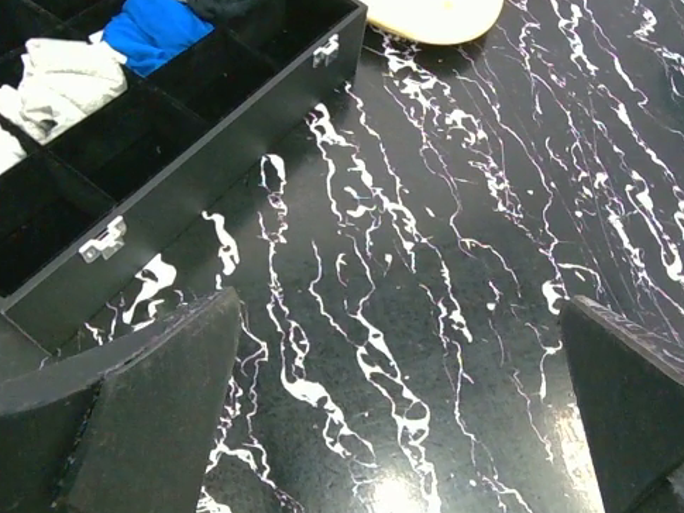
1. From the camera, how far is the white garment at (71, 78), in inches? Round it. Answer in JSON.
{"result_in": 15}
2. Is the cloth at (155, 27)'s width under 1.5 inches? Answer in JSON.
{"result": false}
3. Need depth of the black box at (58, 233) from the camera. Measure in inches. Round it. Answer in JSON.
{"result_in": 15}
